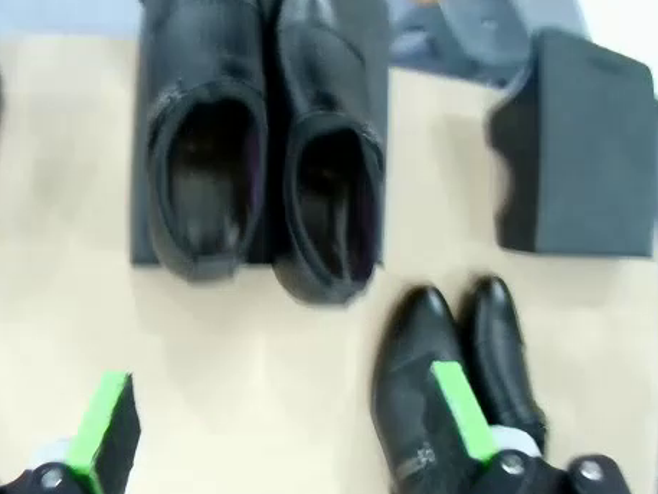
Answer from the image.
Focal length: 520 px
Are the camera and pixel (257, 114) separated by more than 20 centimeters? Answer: Yes.
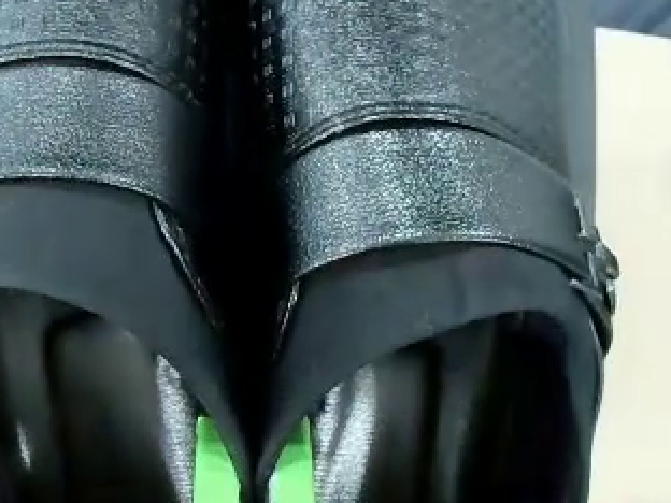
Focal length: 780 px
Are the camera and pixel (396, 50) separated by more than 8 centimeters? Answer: Yes.
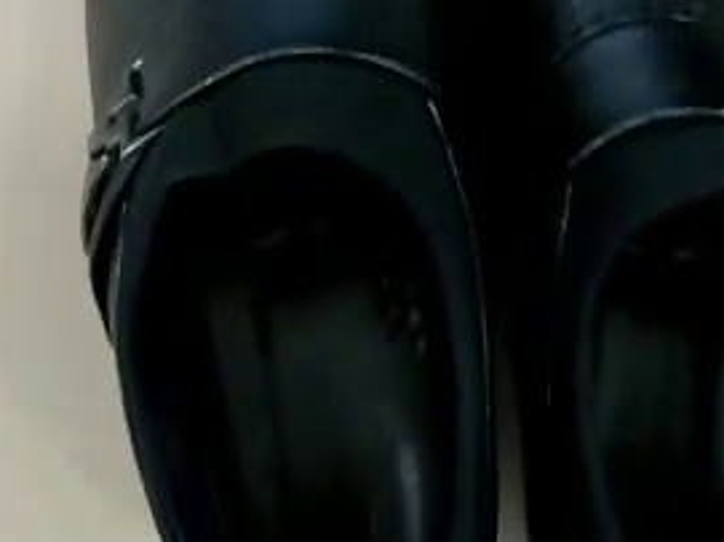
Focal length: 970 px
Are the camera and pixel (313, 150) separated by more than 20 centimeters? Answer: No.
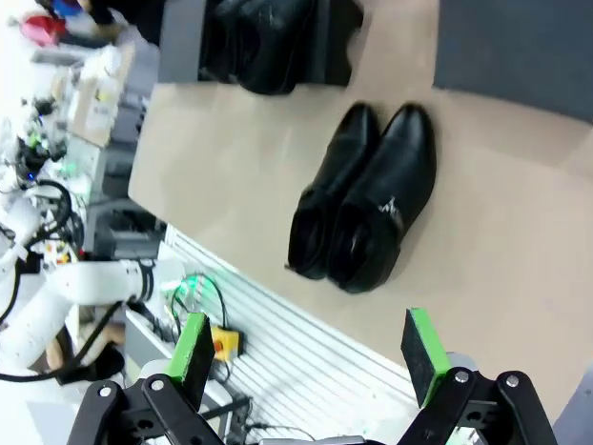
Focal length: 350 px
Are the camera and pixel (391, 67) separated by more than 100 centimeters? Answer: No.
